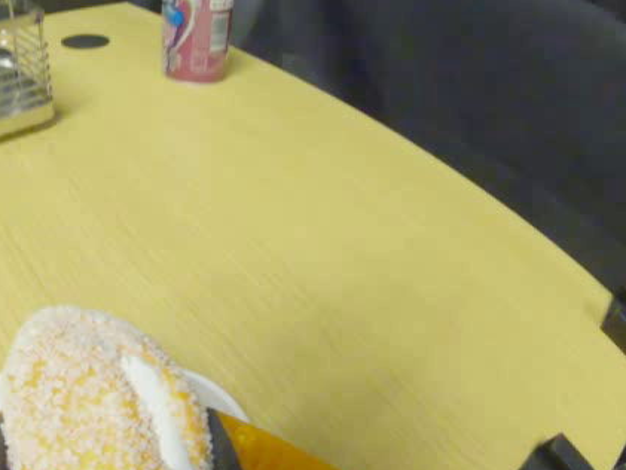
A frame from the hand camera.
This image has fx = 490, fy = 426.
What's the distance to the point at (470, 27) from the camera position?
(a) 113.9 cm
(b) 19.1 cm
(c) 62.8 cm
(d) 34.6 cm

(c) 62.8 cm

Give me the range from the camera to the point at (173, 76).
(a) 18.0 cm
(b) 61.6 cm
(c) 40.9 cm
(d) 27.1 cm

(c) 40.9 cm

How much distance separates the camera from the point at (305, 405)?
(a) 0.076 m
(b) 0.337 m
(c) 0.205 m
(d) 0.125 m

(c) 0.205 m

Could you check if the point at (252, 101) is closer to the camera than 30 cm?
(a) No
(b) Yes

(a) No

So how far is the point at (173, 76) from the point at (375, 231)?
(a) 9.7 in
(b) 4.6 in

(a) 9.7 in

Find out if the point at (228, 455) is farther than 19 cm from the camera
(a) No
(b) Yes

(a) No

